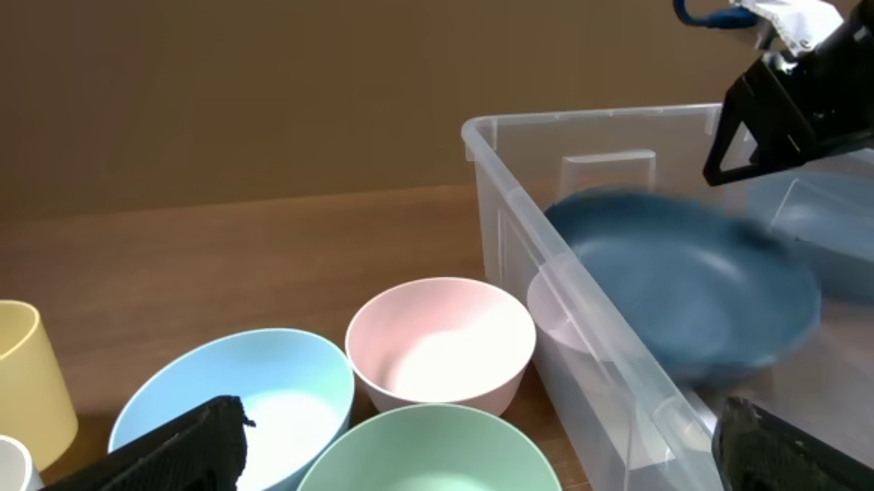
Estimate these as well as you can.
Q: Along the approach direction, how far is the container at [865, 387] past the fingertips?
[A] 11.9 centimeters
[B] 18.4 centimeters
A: B
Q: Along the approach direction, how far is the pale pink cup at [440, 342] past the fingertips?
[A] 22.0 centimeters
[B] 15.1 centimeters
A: A
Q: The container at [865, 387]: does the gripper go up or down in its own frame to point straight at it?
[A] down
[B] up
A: A
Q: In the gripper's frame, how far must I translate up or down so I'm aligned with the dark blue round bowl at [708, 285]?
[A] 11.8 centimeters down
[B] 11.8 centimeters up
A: A
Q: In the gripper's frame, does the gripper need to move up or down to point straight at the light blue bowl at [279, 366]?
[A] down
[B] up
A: A
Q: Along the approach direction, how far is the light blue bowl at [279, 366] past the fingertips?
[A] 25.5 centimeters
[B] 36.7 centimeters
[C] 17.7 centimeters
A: C
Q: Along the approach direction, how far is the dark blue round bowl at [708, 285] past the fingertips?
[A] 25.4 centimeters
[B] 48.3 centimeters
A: A
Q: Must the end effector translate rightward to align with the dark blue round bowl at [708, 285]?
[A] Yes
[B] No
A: A
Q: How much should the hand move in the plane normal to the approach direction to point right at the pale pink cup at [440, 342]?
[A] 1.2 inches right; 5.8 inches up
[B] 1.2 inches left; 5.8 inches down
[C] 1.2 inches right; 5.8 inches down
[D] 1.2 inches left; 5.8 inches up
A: B
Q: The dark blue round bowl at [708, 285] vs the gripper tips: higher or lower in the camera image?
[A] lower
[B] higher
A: B
